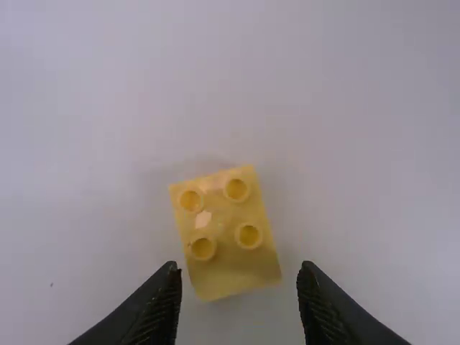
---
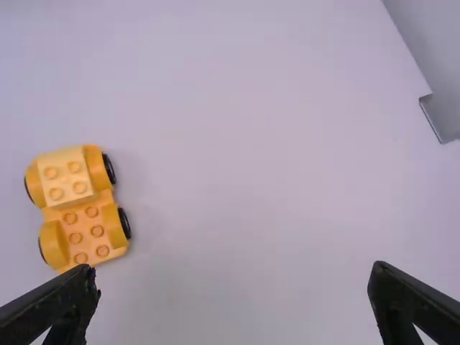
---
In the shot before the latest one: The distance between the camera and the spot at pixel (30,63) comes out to 12.4 centimetres.
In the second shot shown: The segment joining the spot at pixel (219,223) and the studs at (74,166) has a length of 12.6 centimetres.
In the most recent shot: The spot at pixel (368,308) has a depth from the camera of 26.5 centimetres.
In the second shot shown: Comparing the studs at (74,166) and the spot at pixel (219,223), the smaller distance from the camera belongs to the studs at (74,166).
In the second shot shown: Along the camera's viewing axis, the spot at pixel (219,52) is 30.2 centimetres out.
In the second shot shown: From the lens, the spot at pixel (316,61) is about 32.8 centimetres away.
